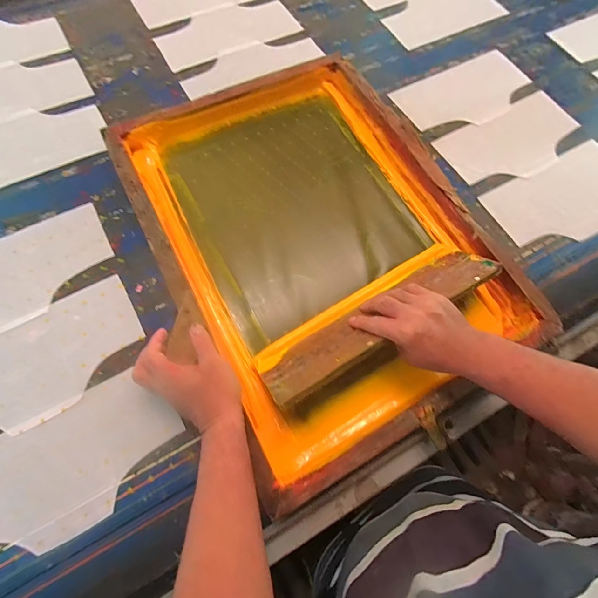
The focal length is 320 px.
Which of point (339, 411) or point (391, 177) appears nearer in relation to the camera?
point (339, 411)

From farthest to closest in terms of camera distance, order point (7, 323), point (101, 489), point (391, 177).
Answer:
point (391, 177), point (7, 323), point (101, 489)

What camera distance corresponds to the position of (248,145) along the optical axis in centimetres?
64.7

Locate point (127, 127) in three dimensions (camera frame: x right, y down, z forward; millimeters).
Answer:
(-314, -314, 593)

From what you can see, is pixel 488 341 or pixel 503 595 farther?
pixel 488 341

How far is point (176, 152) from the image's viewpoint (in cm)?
62.8

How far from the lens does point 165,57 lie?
0.732 m

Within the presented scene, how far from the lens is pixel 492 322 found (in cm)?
55.3

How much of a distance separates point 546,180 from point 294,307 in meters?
0.573

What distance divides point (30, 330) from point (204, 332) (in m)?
0.304

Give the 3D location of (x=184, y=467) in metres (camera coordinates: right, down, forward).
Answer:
(-0.162, 0.237, 0.457)

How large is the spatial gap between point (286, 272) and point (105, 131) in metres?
0.422

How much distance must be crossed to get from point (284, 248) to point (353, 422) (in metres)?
0.310

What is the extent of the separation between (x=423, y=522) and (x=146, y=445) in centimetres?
37.6

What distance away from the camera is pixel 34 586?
41.2cm

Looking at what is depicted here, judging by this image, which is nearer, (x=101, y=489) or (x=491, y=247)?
(x=101, y=489)

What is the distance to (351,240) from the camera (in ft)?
1.906

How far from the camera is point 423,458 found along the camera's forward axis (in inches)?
19.32

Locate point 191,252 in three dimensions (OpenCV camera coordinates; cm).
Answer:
(-18.6, -8.0, 56.2)

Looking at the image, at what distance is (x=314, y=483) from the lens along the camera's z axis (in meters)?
0.419

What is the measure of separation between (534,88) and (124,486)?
3.625ft

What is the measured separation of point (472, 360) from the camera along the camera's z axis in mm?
385

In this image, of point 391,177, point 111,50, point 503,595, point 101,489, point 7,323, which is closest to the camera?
point 503,595
